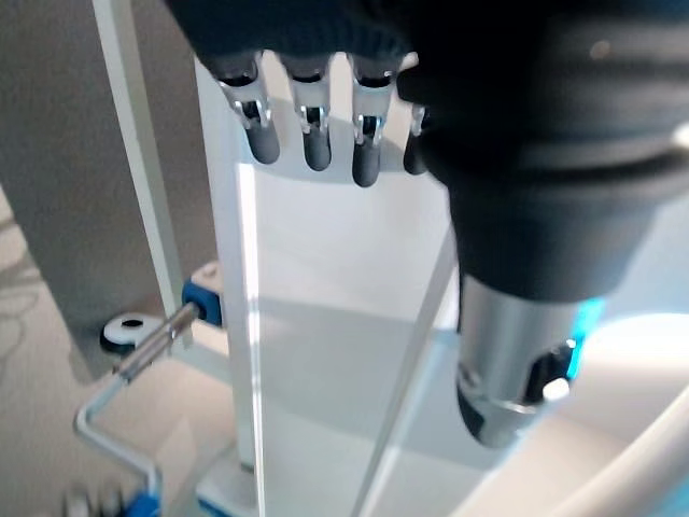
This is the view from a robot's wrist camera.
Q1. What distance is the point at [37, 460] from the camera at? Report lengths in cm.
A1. Approx. 58 centimeters.

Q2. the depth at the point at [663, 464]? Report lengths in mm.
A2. Approx. 190 millimeters.

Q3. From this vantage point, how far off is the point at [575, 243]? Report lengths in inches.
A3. Approx. 2 inches.

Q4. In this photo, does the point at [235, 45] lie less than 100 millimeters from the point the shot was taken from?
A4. Yes.

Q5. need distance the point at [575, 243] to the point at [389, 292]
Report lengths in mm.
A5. Approx. 140 millimeters.

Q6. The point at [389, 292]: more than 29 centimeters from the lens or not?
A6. No.

